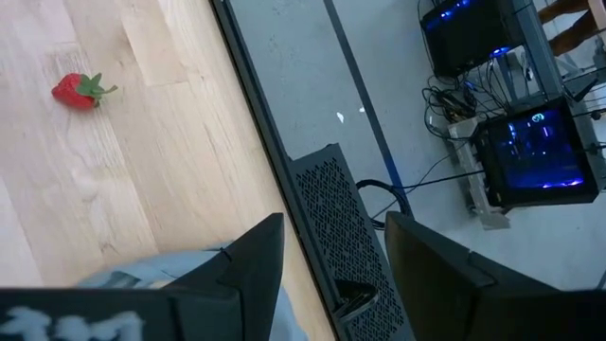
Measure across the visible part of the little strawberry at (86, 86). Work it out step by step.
Actual size ≈ 4.3 cm
Edges: (68, 105), (99, 74)
Apparent size = √((99 − 68)² + (105 − 74)²) = 44 px
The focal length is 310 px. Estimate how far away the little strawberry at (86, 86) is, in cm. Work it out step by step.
Depth = focal length × actual size / apparent size = 310 × 4.3 / 44 = 30.3 cm
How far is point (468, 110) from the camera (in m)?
2.186
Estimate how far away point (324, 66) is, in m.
1.674
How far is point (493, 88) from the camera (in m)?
2.172
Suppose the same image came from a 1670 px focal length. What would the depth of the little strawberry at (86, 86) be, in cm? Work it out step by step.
Depth = focal length × actual size / apparent size = 1670 × 4.3 / 44 = 163.2 cm
